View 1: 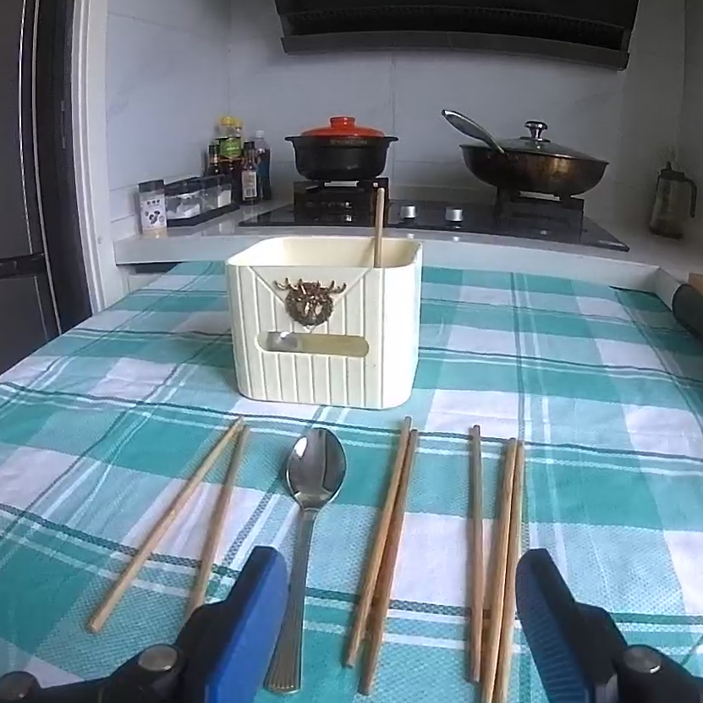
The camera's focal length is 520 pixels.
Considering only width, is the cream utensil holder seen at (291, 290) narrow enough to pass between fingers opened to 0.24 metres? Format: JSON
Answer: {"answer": true}
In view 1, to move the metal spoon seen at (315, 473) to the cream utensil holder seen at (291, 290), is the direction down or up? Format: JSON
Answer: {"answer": "up"}
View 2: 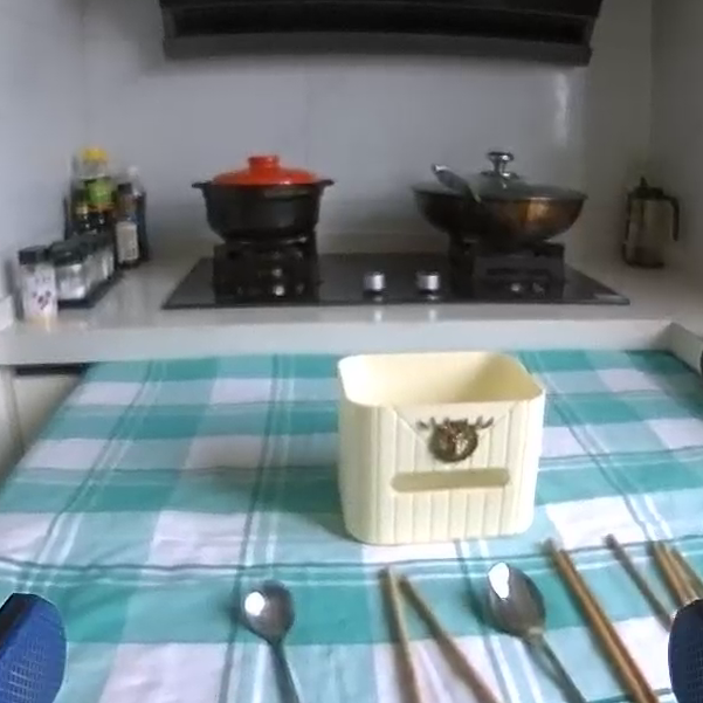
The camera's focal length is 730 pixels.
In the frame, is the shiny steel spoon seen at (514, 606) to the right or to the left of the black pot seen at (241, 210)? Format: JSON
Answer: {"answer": "right"}
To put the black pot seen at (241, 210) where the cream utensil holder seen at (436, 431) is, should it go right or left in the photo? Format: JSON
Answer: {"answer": "right"}
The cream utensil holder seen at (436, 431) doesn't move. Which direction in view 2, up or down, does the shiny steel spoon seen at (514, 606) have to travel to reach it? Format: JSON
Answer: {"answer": "up"}
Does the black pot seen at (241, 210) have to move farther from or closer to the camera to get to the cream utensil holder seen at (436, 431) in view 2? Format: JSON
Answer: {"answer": "closer"}
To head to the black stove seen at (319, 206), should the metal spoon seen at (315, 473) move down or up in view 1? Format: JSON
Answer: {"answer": "up"}
